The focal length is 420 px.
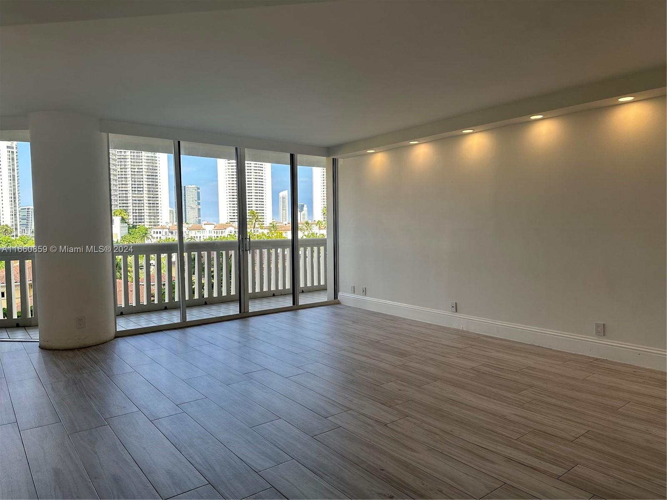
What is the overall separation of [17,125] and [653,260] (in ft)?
21.1

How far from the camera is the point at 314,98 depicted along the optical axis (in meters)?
3.93

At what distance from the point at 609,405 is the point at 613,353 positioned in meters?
1.14

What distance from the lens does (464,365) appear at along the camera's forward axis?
375 cm

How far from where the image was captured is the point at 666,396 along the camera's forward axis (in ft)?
9.86

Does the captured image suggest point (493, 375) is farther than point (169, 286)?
No

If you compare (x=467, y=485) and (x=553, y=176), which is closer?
(x=467, y=485)

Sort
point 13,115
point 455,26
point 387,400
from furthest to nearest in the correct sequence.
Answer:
point 13,115 > point 387,400 > point 455,26

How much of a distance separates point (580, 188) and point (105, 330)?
16.9 ft

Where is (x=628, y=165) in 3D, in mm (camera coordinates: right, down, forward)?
(2584, -740, 3680)

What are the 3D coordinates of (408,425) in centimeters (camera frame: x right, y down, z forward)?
(47, 109, 262)

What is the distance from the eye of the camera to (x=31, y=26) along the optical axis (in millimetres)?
2416

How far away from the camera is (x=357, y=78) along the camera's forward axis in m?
3.40

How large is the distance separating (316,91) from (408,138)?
1.88 metres

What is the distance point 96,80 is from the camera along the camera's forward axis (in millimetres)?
3379

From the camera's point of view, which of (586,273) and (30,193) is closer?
(586,273)

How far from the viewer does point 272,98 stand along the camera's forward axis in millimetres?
3916

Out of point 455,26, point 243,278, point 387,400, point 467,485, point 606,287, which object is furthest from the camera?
point 243,278

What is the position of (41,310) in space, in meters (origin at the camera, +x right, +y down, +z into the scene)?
(-3.11, 0.64, 4.46)

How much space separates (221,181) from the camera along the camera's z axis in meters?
5.68

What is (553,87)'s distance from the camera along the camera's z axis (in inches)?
147

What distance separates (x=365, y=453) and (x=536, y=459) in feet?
2.95

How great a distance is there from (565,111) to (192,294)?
15.6 ft
